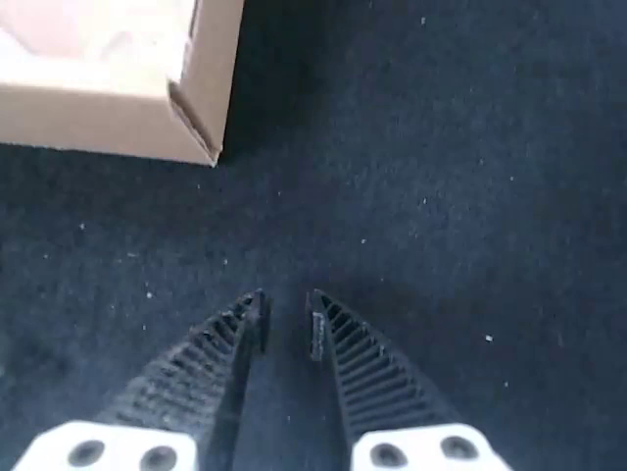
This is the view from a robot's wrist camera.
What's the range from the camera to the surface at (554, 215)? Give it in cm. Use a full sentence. From the viewpoint of this photo, the surface at (554, 215) is 16.3 centimetres away.
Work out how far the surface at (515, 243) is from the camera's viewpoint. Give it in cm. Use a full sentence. Seen from the camera, the surface at (515, 243) lies at a depth of 16.1 centimetres.
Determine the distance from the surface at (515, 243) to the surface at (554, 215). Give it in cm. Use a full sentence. The vector from the surface at (515, 243) to the surface at (554, 215) has a length of 1.8 centimetres.
